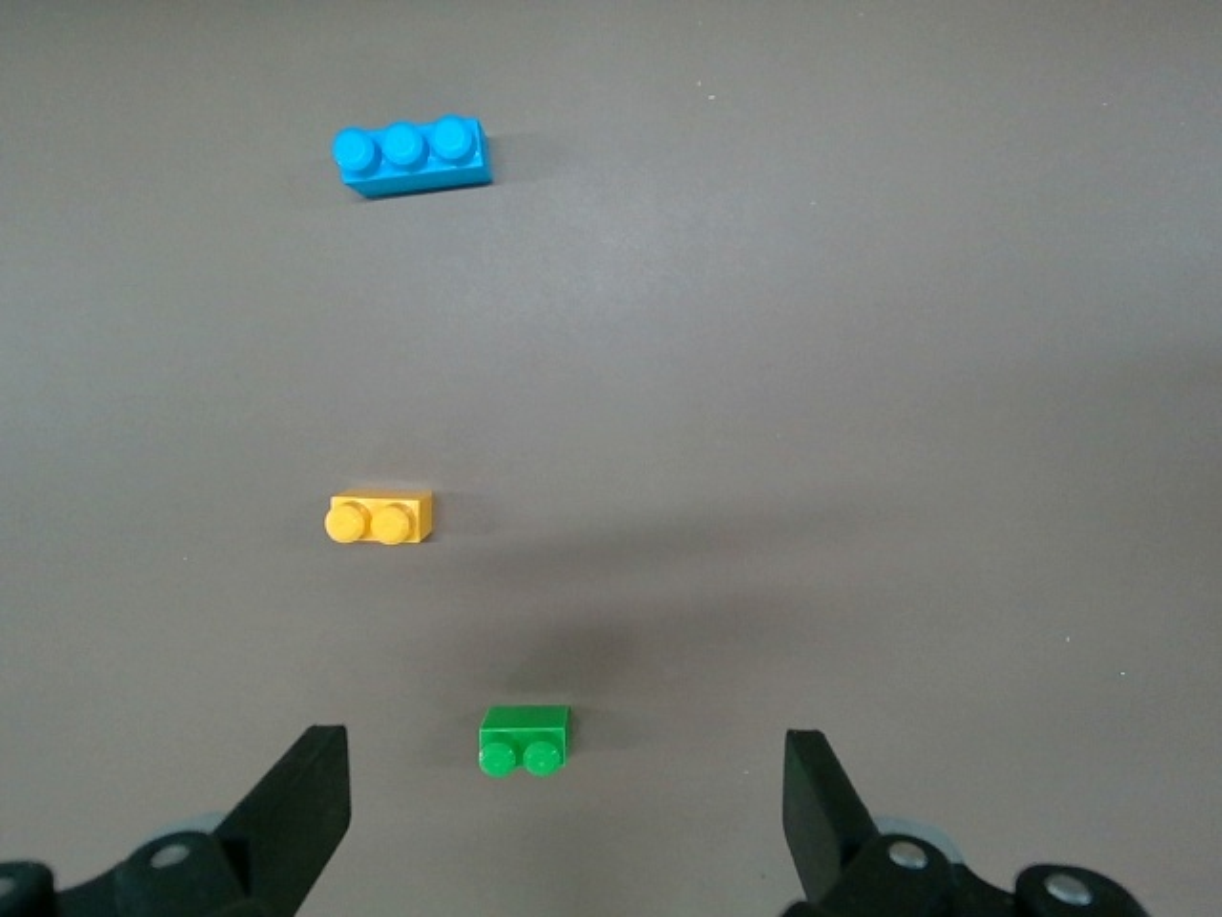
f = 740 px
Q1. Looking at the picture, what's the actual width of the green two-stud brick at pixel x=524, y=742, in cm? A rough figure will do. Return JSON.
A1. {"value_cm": 7}

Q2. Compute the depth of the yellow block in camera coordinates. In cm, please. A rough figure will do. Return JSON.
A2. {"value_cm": 51}

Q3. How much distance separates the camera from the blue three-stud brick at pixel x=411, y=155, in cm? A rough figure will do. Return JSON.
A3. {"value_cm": 48}

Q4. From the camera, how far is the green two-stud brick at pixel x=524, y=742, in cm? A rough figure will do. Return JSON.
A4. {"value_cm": 53}

